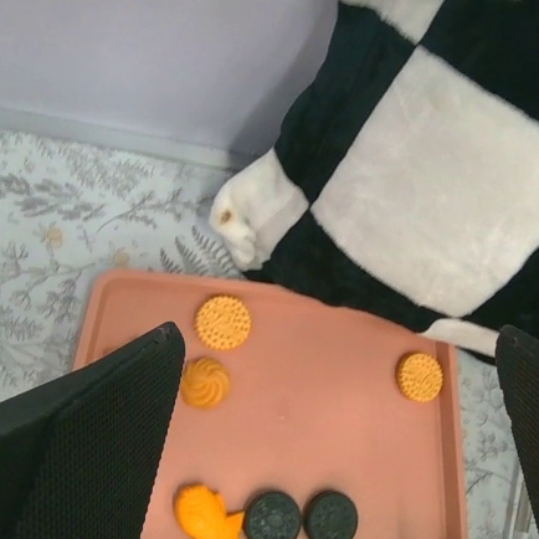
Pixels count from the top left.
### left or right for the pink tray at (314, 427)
left

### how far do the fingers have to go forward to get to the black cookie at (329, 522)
1.5 inches

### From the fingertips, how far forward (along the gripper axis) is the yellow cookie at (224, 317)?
7.1 inches

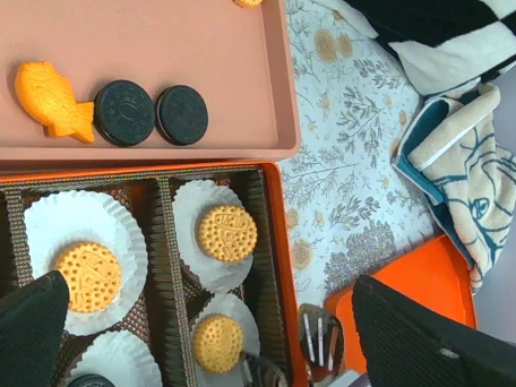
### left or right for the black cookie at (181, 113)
left

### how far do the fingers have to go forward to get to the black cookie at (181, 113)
8.7 inches

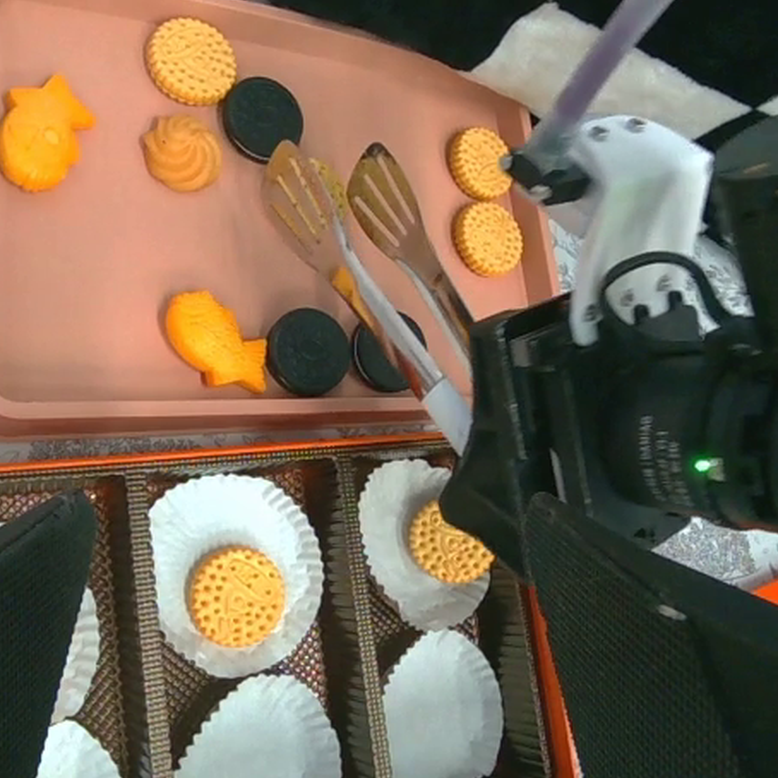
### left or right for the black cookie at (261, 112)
left

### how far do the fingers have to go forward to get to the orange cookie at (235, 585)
3.4 inches

